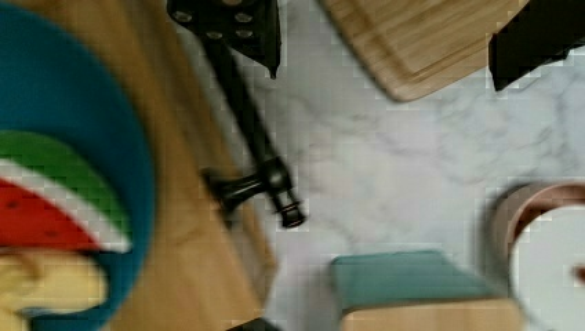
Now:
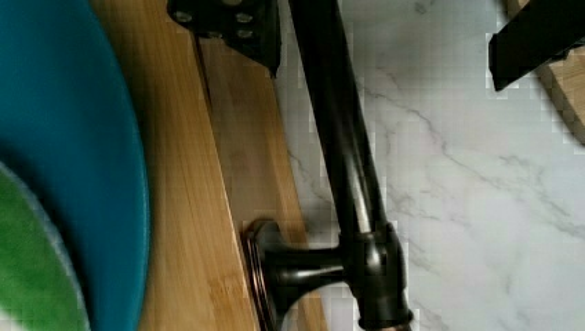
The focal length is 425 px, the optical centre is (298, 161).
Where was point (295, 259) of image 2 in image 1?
[231, 184]
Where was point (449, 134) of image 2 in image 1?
[319, 107]
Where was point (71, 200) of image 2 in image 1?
[102, 163]
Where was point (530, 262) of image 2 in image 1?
[380, 176]
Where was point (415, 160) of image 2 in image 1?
[302, 126]
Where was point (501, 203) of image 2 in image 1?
[357, 143]
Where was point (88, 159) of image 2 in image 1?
[109, 139]
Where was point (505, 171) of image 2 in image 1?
[355, 123]
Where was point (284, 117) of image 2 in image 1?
[215, 114]
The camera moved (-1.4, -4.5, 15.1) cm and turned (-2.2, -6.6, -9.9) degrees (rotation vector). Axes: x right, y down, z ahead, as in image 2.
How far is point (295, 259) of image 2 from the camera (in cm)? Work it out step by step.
Same point in image 1: (231, 184)
Lens distortion: small
With the camera's turn undone = (231, 184) rotated by (2.2, 6.6, 9.9) degrees = (279, 160)
Shift in y = 160 - 259 = -99 px
Pixels from centre = 160 - 161 = -1 px
Depth = (focal length * move down - pixels from centre * move ahead) / shift = (425 * (-4.5) - (-1) * 15.1) / (-99) = (-1912.5 - (-15.1)) / (-99) = -1897.4 / (-99) = 19.2 cm
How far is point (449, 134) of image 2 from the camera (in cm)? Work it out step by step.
Same point in image 1: (319, 107)
Lens distortion: small
With the camera's turn undone = (319, 107) rotated by (2.2, 6.6, 9.9) degrees = (379, 98)
Shift in x = 379 - 449 = -70 px
Pixels from centre = 379 - 298 = 81 px
Depth = (focal length * move right - pixels from centre * move ahead) / shift = (425 * (-1.4) - 81 * 15.1) / (-70) = (-595 - 1223.1) / (-70) = -1818.1 / (-70) = 26.0 cm
